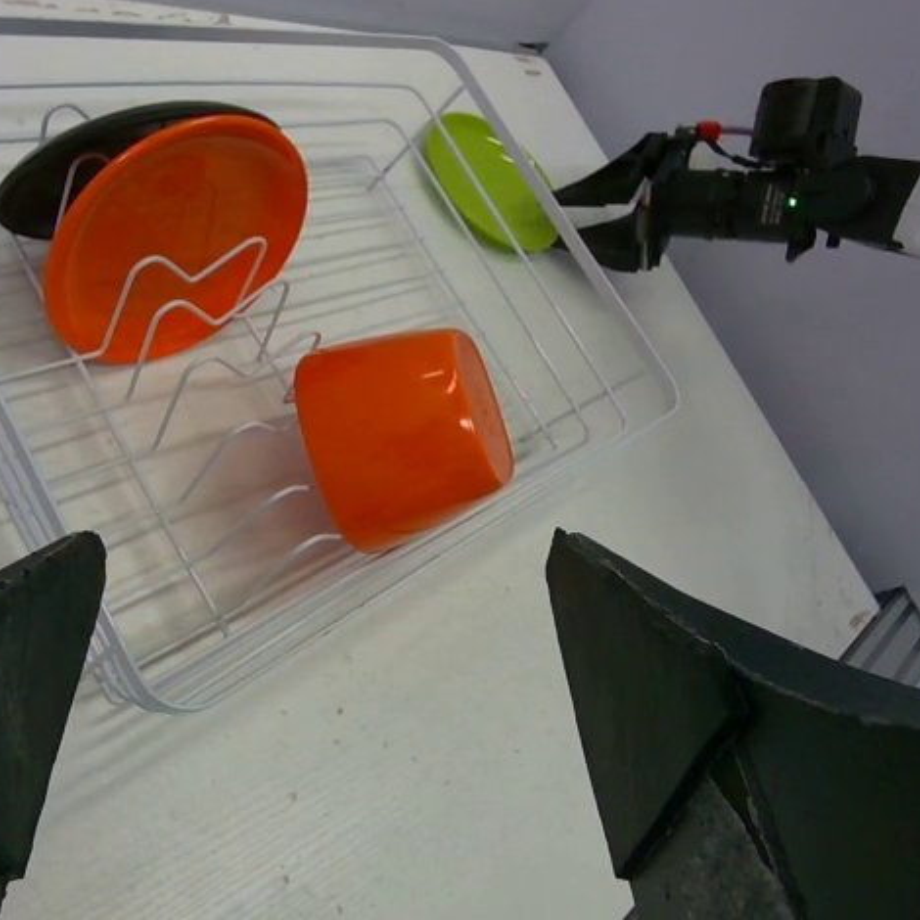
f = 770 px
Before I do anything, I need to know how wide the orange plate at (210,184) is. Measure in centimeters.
Best guess: 14.3 centimeters.
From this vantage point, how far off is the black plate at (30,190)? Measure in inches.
13.8 inches, roughly.
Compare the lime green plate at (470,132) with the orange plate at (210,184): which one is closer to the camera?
the orange plate
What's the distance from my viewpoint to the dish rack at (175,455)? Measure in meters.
Its depth is about 0.420 meters.
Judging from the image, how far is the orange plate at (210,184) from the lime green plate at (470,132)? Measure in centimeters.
Straight line: 41.4 centimeters.
